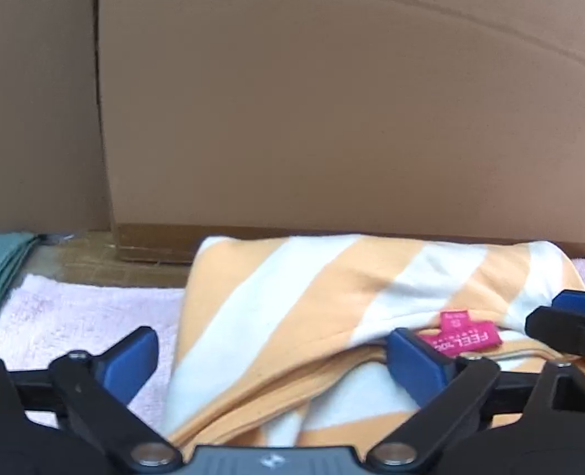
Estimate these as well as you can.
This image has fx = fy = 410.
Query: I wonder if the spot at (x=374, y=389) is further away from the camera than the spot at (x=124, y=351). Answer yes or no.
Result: Yes.
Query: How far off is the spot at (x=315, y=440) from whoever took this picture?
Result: 12.3 cm.
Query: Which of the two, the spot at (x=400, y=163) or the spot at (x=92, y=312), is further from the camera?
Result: The spot at (x=400, y=163).
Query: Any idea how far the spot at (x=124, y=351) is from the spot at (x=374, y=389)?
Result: 8.4 cm.
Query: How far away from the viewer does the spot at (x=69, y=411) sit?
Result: 7.0 cm.
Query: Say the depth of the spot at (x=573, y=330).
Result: 13.5 cm.
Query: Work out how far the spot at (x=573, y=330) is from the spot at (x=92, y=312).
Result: 22.0 cm.
